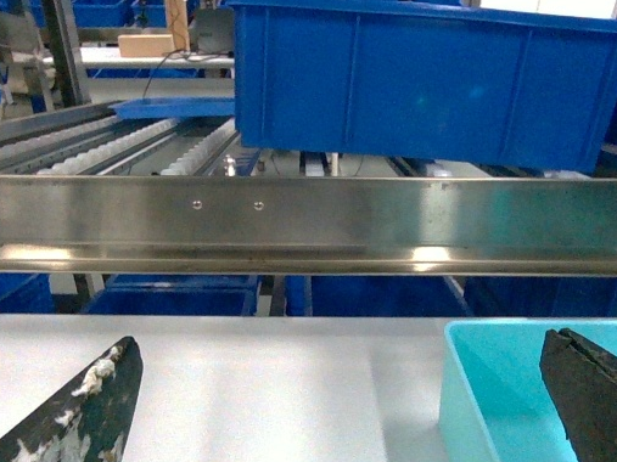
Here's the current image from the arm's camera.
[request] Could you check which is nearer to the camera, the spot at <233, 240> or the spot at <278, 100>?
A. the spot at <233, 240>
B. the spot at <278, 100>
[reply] A
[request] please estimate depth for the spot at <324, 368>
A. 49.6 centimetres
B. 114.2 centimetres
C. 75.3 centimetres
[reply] A
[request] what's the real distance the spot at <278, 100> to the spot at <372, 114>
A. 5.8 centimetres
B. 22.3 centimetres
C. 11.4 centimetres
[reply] C
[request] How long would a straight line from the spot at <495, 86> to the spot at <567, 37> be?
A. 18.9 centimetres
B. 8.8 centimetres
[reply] B
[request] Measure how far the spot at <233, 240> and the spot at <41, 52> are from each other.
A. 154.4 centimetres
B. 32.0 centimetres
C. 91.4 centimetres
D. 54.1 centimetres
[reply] C
